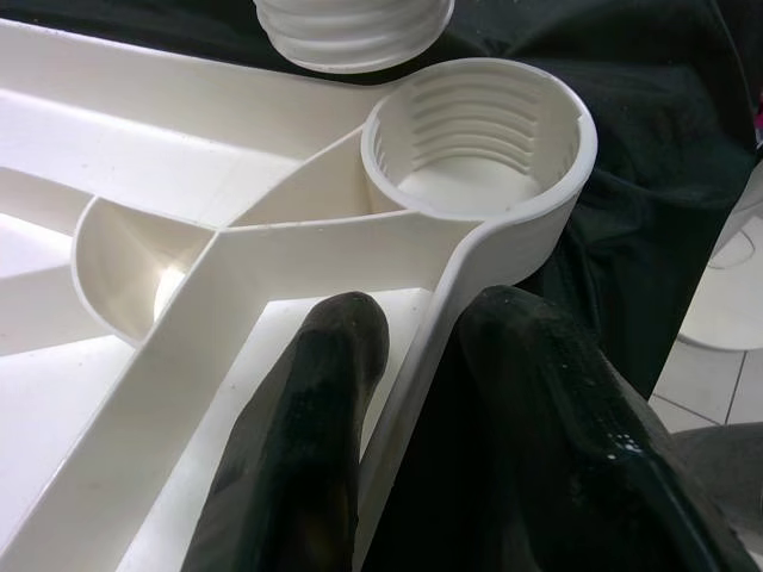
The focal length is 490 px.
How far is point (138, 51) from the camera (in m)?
0.169
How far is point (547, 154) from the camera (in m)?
0.139
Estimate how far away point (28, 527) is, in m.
0.090
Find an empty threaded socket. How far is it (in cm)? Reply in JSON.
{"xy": [477, 136], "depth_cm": 14.3}
